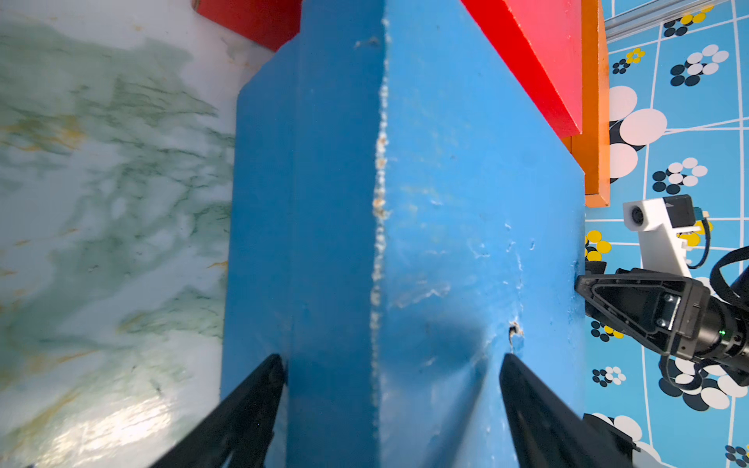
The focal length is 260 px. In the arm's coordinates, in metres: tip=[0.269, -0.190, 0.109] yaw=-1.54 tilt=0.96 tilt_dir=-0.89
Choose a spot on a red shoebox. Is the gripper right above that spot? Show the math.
Red shoebox: pixel (539, 61)
Going straight down, the gripper lands at: (387, 368)
Offset right in the image ≈ 0.107 m
Offset up in the image ≈ 0.145 m
Image right, in the arm's axes = (cos(yaw), sin(yaw)) = (cos(-1.54), sin(-1.54)) = (0.031, -1.000)
Image up, in the arm's axes = (-sin(yaw), cos(yaw)) = (1.000, 0.031)
Move = offset right · image right + offset up · image up = 0.107 · (0.031, -1.000) + 0.145 · (1.000, 0.031) = (0.148, -0.103) m
Target = tip + move = (0.269, -0.190) + (0.148, -0.103) = (0.417, -0.293) m
Distance to move = √(0.148² + (-0.103)²) = 0.180 m
Lined up (within 0.02 m)? 0.180 ≥ 0.02, so no
